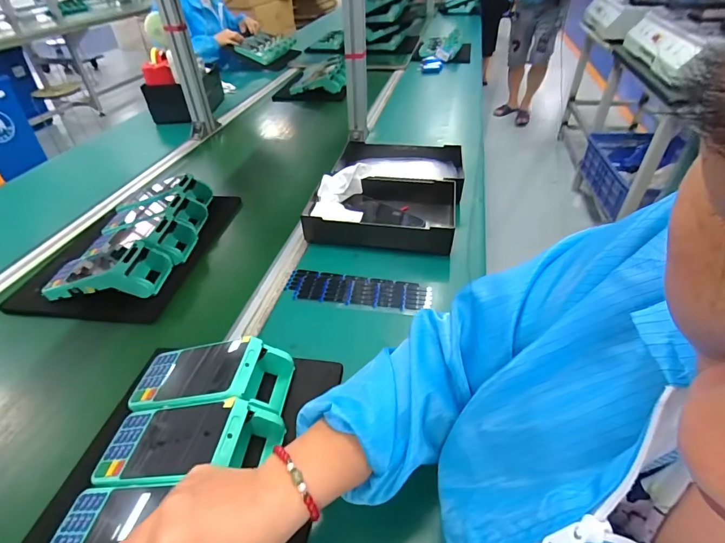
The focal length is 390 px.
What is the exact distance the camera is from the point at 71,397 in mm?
562

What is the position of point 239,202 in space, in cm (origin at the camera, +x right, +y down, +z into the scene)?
(-25.1, -14.0, 78.9)

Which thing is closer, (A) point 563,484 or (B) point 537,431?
(A) point 563,484

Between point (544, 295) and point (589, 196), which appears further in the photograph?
point (589, 196)

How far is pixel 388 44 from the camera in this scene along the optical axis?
174.2 cm

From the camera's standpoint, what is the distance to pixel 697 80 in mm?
1302

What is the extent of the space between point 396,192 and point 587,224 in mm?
1943

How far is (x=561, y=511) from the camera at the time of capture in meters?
0.189

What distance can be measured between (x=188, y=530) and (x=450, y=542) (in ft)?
0.553

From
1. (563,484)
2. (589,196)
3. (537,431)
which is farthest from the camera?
(589,196)

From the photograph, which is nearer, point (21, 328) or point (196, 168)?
point (21, 328)

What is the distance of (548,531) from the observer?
0.188 m

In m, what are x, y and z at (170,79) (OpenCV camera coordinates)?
(-0.562, -0.562, 1.135)

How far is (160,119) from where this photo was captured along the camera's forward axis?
3.833ft

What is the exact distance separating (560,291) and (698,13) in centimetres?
180.1

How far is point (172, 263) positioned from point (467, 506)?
1.796ft

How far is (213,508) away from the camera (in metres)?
0.250

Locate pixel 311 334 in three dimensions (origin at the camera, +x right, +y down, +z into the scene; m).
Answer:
(-0.068, 0.085, 0.520)

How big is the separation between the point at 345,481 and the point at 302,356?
22.1 cm

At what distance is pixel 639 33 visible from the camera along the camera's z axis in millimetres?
1689

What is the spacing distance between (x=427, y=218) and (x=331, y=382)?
376mm

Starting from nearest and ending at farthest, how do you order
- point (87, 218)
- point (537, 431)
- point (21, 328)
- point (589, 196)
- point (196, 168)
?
point (537, 431), point (21, 328), point (87, 218), point (196, 168), point (589, 196)

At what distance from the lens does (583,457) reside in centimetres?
20.4
